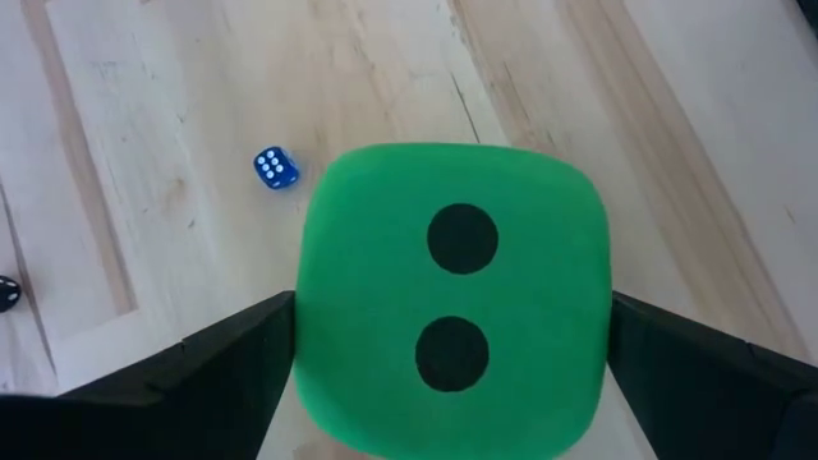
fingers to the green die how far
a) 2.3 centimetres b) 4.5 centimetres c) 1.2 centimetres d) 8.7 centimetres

c)

